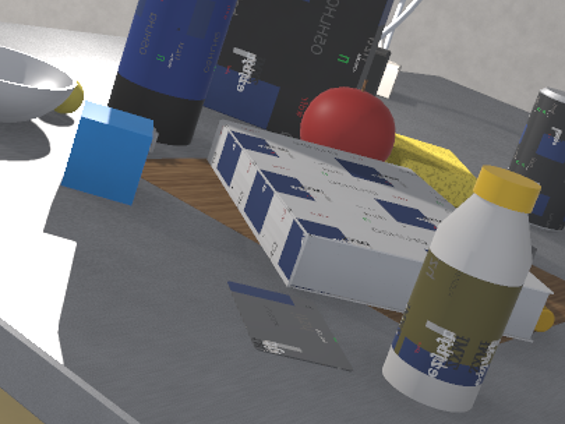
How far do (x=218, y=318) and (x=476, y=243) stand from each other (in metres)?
0.14

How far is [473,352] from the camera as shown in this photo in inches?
22.29

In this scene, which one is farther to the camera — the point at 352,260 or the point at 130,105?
the point at 130,105

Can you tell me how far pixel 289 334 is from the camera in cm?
59.8

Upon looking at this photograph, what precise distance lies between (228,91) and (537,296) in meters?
0.45

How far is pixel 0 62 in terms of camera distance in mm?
857

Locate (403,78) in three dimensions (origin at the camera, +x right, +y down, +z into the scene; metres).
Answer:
(0.192, -0.212, 1.796)

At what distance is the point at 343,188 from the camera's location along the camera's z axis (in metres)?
0.80

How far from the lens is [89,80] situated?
3.379 feet

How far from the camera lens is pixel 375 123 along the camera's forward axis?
952 millimetres

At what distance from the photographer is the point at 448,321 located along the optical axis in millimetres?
562

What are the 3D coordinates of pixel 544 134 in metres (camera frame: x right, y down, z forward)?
(0.235, -0.070, 1.028)

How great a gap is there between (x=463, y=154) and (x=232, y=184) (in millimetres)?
554

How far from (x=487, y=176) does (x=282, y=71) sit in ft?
1.73

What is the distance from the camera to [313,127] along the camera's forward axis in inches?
37.77

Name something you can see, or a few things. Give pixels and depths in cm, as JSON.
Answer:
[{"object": "book", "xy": [342, 219], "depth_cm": 71.5}, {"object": "card", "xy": [288, 327], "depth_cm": 60.7}, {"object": "can", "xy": [558, 152], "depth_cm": 102.5}]
